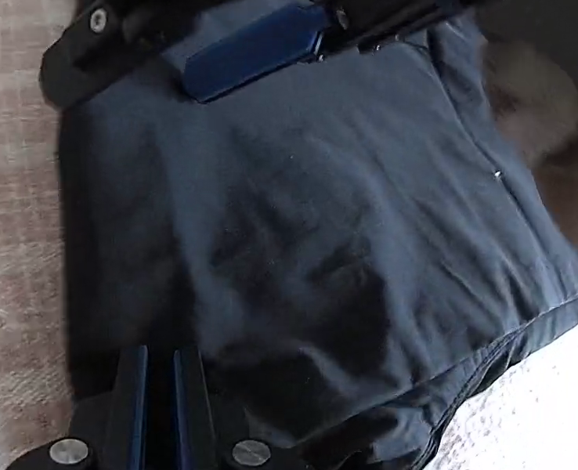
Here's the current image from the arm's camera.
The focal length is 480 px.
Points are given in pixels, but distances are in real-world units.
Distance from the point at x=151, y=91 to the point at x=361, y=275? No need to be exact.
98mm.
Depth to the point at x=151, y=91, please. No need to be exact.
162mm.
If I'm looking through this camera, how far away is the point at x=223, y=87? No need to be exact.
162mm.
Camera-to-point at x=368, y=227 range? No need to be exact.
174mm.
